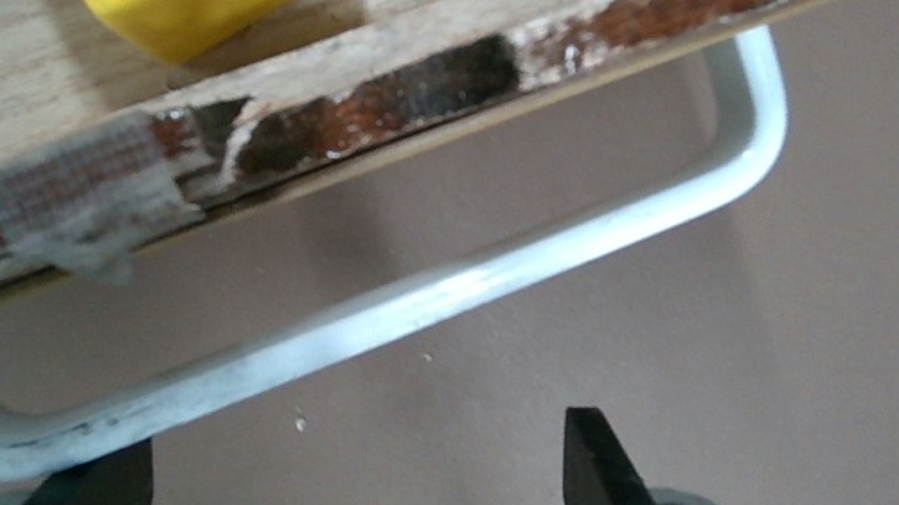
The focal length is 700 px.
Before grasping the handle at x=362, y=317, what lateral and vertical alignment move is needed?
Answer: right by 3 mm, up by 41 mm
Quick one: depth of the handle at x=362, y=317?
Answer: 127 mm
